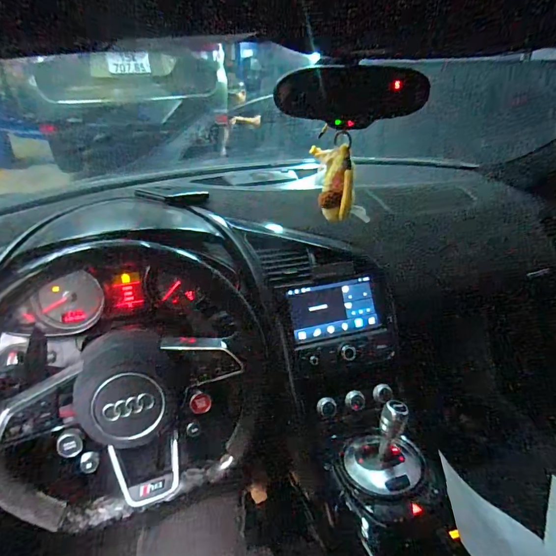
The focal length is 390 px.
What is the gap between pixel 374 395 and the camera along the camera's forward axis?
2.397 feet

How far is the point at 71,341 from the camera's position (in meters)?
0.640

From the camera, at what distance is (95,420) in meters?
0.455

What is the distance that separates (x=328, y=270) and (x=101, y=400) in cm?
46.5

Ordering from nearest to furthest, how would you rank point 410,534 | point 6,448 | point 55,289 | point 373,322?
point 6,448 < point 410,534 < point 55,289 < point 373,322

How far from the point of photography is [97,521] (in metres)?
0.461

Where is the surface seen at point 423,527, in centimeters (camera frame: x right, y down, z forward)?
(20.8, 35.7, 55.8)

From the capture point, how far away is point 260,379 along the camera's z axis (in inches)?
27.60

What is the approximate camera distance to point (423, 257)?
773mm

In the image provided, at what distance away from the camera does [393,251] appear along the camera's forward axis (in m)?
0.790

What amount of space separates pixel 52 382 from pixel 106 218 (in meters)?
0.353

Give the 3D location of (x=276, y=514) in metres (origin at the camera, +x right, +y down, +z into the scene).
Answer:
(-0.003, 0.382, 0.630)

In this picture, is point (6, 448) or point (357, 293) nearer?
point (6, 448)

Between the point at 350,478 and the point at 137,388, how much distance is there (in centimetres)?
38.2

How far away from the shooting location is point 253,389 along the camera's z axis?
695 mm

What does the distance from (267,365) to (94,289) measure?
0.325m

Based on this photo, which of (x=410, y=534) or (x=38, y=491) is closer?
(x=38, y=491)

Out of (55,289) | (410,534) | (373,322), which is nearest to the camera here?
(410,534)

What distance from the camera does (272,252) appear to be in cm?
77.0

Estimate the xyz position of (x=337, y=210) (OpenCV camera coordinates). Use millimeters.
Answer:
(97, -110, 633)

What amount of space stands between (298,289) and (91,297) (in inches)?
14.38

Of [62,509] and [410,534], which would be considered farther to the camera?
[410,534]

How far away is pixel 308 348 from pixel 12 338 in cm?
49.1
